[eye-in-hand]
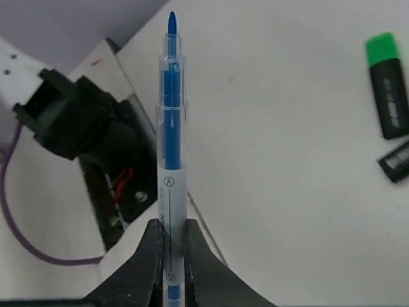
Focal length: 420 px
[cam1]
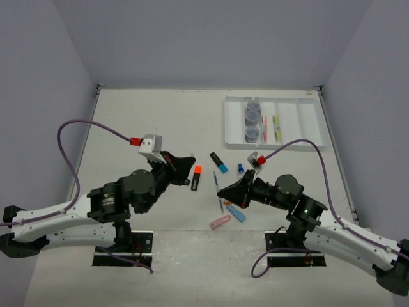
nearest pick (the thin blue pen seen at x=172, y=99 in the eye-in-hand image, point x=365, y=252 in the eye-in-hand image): thin blue pen seen at x=172, y=99 in the eye-in-hand image
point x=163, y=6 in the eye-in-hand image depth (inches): 29
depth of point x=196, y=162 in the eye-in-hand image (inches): 19
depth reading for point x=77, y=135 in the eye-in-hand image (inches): 17
